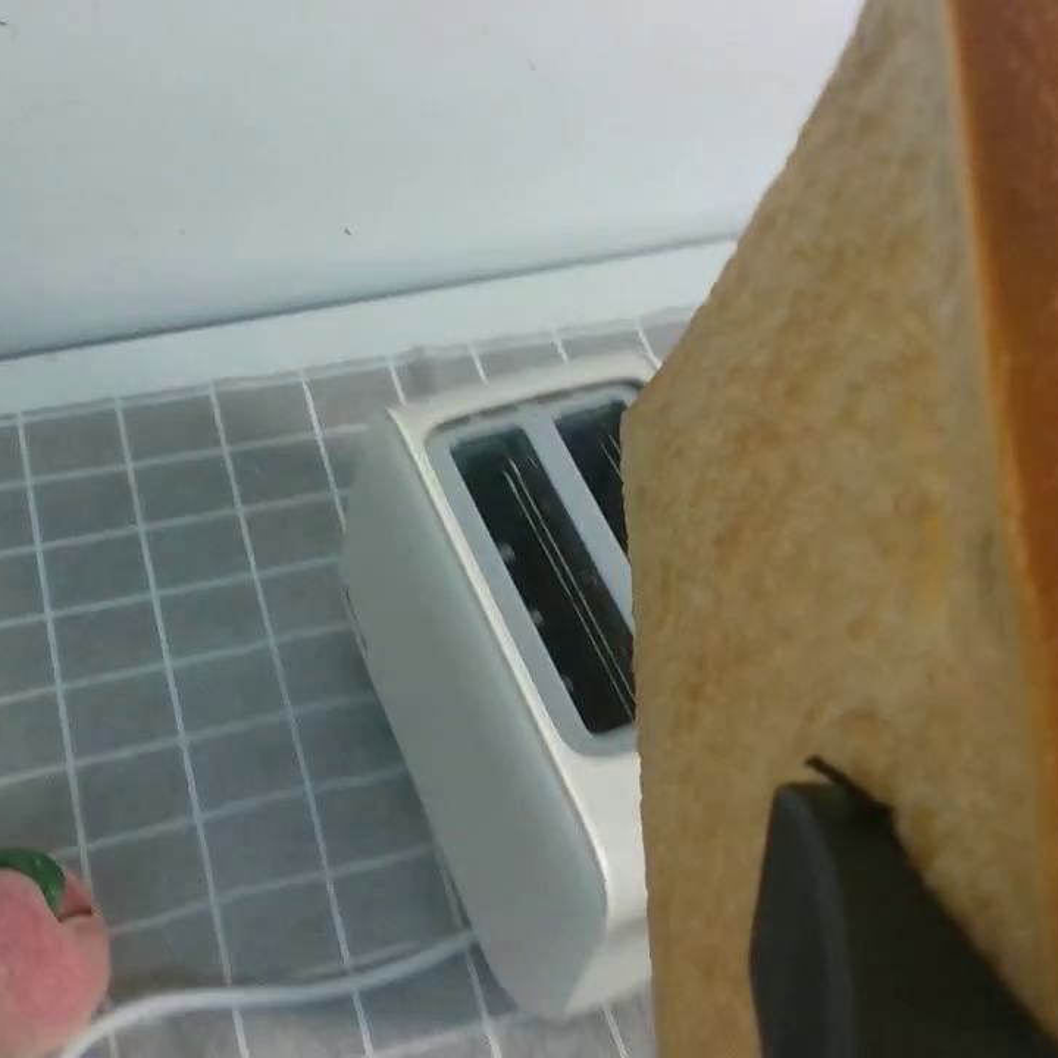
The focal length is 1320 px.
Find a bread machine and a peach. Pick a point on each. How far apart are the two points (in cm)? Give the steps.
Bread machine: pixel (469, 736), depth ≈ 45.8 cm
Peach: pixel (0, 961), depth ≈ 45.9 cm
Difference in the image plane ≈ 17.9 cm
Depth difference = 45.9 − 45.8 = 0.1 cm
Total distance = √(difference in the image plane² + depth difference²) = √(17.9² + 0.1²) = 17.9 cm
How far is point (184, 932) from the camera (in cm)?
53.1
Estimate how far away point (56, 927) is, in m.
0.475
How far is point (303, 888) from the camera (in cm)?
54.6
